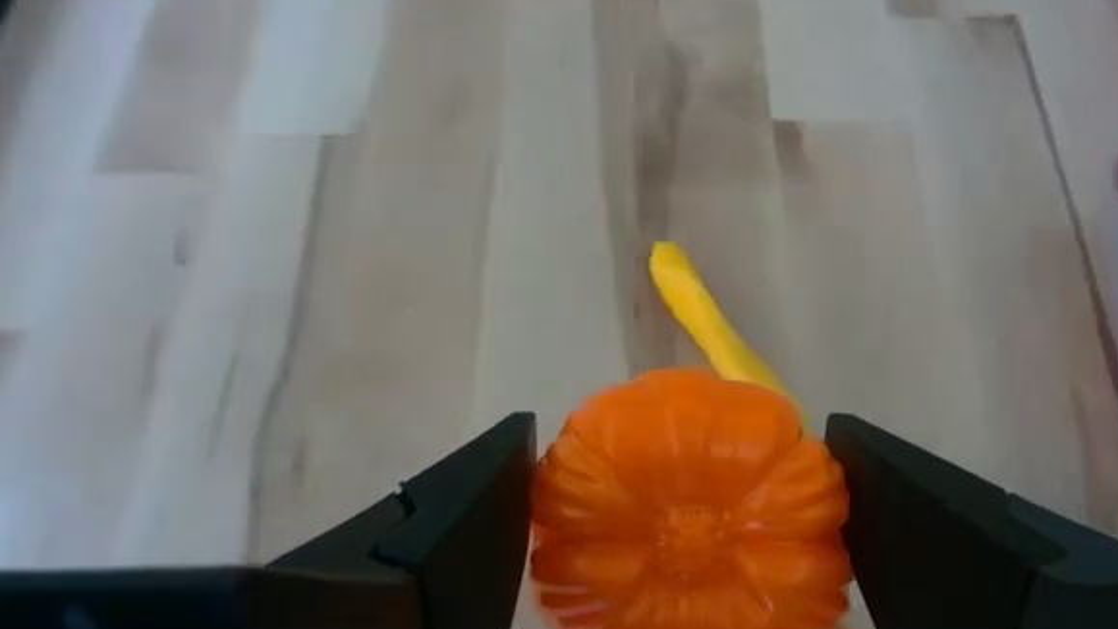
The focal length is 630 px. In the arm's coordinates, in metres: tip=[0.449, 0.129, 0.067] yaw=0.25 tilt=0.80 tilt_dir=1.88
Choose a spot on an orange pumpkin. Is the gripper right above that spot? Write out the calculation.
Orange pumpkin: at (686, 498)
Where the gripper would land: (680, 441)
Gap right in the image ≈ 0.000 m
Gap up in the image ≈ -0.012 m
Image right, in the arm's axes = (cos(yaw), sin(yaw)) = (cos(0.25), sin(0.25)) = (0.969, 0.247)
Image up, in the arm's axes = (-sin(yaw), cos(yaw)) = (-0.247, 0.969)
Move = gap right * image right + gap up * image up = 0.000 * (0.969, 0.247) + (-0.012) * (-0.247, 0.969) = (0.003, -0.012) m
Target = tip + move = (0.449, 0.129) + (0.003, -0.012) = (0.452, 0.117) m
Length of the move = sqrt(0.003^2 + (-0.012)^2) = 0.012 m
Lined up (within 0.02 m)? 0.012 < 0.02, so yes
